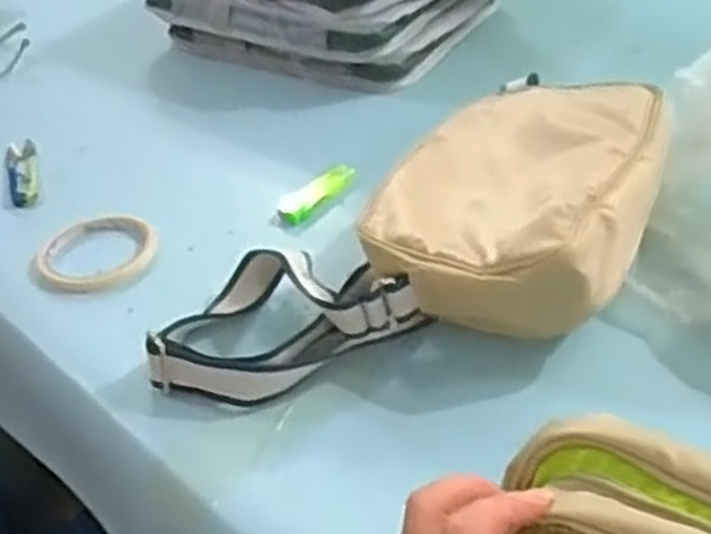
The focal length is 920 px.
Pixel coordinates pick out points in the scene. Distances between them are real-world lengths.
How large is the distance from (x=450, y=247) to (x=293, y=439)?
0.501 ft

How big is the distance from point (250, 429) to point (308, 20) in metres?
0.449

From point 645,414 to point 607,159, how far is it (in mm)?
162

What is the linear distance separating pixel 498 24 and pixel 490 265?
46.8 centimetres

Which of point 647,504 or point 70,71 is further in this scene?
point 70,71

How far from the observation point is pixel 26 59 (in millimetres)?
1004

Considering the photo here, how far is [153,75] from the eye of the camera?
94.0 cm

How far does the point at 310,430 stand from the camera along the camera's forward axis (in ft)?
1.858

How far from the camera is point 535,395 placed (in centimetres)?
56.8

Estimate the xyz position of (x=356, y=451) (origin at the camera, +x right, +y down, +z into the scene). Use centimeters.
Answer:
(0.1, 11.1, 55.2)

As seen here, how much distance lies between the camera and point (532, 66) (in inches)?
35.30

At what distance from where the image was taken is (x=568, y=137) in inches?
24.89

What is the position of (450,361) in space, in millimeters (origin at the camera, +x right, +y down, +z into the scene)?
(62, 61, 603)

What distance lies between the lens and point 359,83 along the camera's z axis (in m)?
0.889

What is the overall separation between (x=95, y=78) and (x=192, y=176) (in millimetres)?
233

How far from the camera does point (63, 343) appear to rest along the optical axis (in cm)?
65.5

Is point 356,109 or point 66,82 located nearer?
point 356,109

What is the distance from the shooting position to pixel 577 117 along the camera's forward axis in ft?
2.130

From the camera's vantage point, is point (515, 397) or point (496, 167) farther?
point (496, 167)

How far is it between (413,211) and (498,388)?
12.9cm

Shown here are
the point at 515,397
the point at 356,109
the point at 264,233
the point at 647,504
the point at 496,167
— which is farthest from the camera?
the point at 356,109

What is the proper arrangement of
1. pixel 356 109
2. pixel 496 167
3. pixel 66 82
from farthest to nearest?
pixel 66 82
pixel 356 109
pixel 496 167

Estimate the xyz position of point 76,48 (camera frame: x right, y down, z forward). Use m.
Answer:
(-0.310, -0.244, 1.017)
